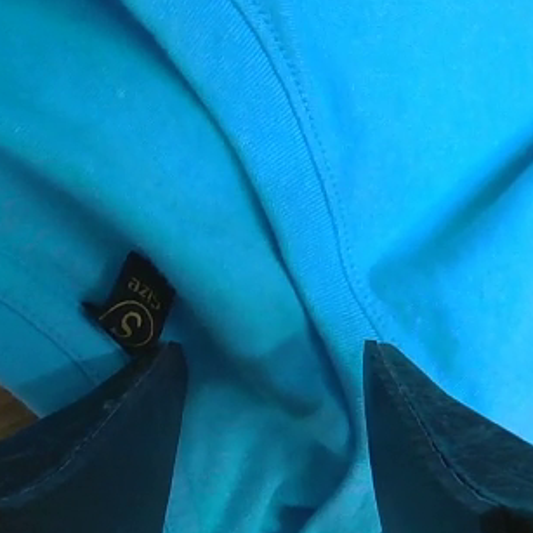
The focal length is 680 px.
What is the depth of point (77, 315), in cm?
12.9
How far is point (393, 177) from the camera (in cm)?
16.5
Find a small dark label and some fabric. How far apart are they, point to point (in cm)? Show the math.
Small dark label: at (132, 315), depth ≈ 13.5 cm
Fabric: at (454, 110), depth ≈ 17.2 cm
Offset across the image ≈ 8.8 cm
Depth offset = 17.2 - 13.5 = 3.7 cm
Total distance = √(offset across the image² + depth offset²) = √(8.8² + 3.7²) = 9.5 cm
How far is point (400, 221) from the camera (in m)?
0.170
